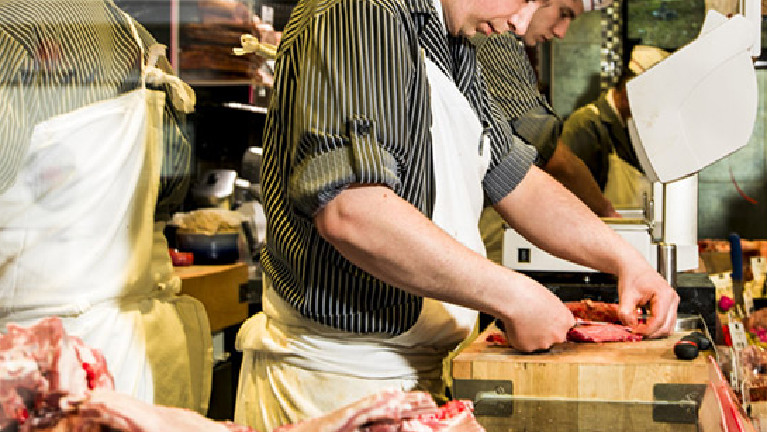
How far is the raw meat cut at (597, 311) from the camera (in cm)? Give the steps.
Opposite edges: (564, 304), (618, 308)
Physical size ≈ 13.5 cm
Size in pixels = sqrt((618 - 564)^2 + (308 - 304)^2) = 54 px
Focal length ≈ 950 px
Depth = focal length * physical size / size in pixels = 950 * 13.5 / 54 = 237.5 cm
